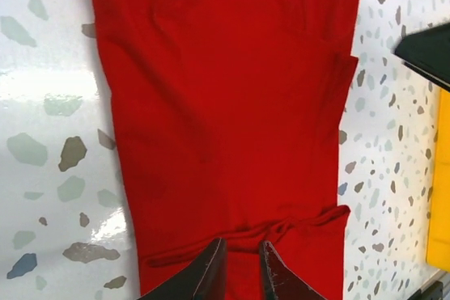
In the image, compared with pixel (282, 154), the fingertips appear lower.
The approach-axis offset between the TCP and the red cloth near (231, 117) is 11.4 cm.
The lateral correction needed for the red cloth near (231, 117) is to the left.
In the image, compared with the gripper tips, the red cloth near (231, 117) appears higher.
